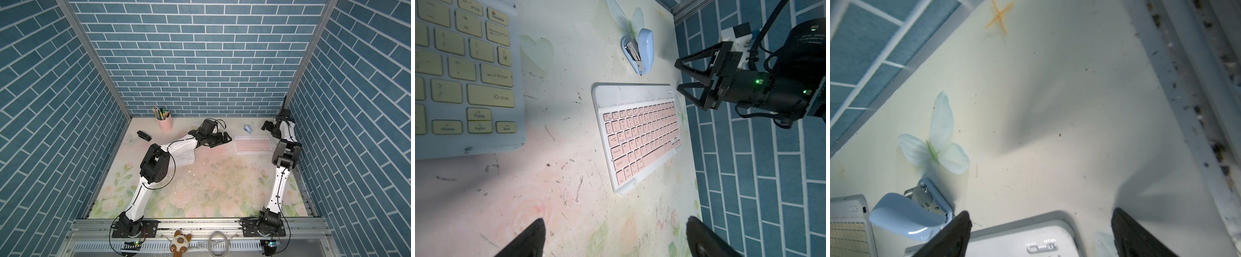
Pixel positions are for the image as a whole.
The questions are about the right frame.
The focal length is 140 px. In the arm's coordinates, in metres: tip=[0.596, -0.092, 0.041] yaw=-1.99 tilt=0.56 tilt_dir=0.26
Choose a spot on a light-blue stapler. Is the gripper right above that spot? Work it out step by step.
Light-blue stapler: at (905, 215)
Where the gripper would land: (1048, 199)
Offset right in the image ~ -0.121 m
Offset up in the image ~ -0.020 m
Image right, in the arm's axes = (cos(yaw), sin(yaw)) = (cos(-1.99), sin(-1.99)) = (-0.407, -0.913)
Image up, in the arm's axes = (-sin(yaw), cos(yaw)) = (0.913, -0.407)
Move = offset right * image right + offset up * image up = -0.121 * (-0.407, -0.913) + (-0.020) * (0.913, -0.407) = (0.031, 0.119) m
New position = tip + move = (0.596, -0.092) + (0.031, 0.119) = (0.627, 0.027) m
Distance to move = sqrt(0.031**2 + 0.119**2) = 0.123 m
Lined up (within 0.02 m)? 0.123 >= 0.02, so no
